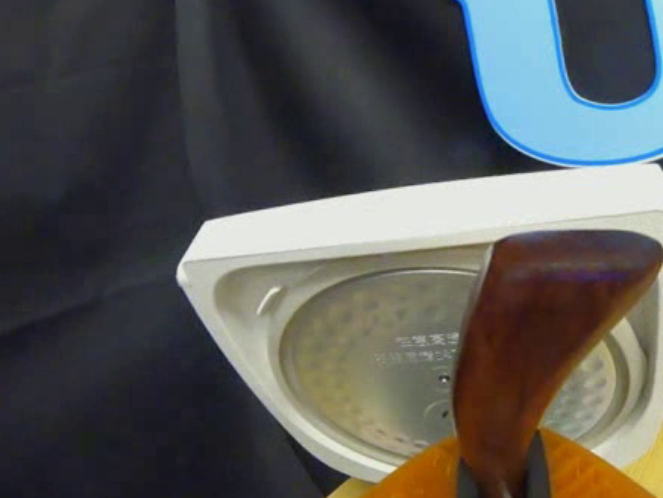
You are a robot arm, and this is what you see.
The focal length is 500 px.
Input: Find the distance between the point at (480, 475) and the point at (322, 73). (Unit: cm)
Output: 70.7
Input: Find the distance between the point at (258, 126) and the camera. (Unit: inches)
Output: 32.7
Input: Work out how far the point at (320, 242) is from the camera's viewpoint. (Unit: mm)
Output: 216
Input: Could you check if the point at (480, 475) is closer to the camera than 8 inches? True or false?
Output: True
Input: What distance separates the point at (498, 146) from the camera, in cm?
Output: 59.8
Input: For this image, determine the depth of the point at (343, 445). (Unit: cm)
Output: 31.8
